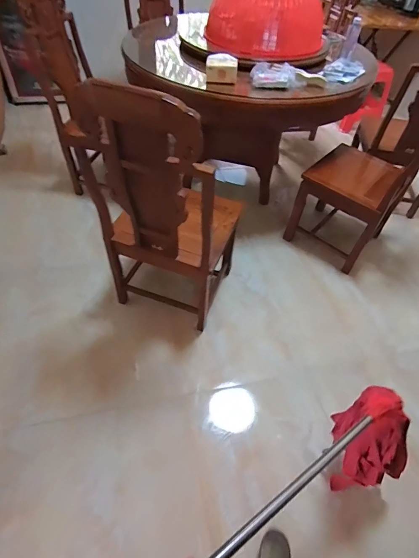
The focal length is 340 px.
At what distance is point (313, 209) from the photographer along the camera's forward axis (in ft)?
7.203

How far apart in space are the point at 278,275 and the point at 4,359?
1.359 m

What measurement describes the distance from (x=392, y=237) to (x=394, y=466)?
1419mm

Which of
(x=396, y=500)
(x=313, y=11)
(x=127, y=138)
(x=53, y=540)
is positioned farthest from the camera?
(x=313, y=11)

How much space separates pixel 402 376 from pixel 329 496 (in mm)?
605

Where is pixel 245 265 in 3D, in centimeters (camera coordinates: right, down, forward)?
(19.7, -7.6, 187.4)

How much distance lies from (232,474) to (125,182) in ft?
3.555

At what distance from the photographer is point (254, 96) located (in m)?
1.485

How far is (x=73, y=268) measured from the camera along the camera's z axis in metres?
1.670

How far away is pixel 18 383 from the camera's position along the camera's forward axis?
1379 millimetres

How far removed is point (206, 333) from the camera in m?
1.560

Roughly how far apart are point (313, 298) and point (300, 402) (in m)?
0.590

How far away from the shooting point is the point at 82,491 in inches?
45.90

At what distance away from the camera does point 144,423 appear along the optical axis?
52.32 inches

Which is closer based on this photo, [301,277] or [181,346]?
[181,346]

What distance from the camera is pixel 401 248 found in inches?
80.55

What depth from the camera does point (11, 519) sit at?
3.529ft

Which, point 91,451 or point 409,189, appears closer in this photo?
point 91,451

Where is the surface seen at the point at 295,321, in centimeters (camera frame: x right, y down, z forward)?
(41.6, 20.6, 163.6)

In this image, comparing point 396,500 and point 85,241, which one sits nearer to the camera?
point 396,500

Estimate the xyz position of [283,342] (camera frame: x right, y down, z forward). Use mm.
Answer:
(339, 293, 1556)

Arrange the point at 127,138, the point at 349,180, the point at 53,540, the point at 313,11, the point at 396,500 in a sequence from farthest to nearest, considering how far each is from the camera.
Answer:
the point at 349,180 > the point at 313,11 > the point at 396,500 > the point at 53,540 > the point at 127,138

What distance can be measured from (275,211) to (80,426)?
1.600 meters
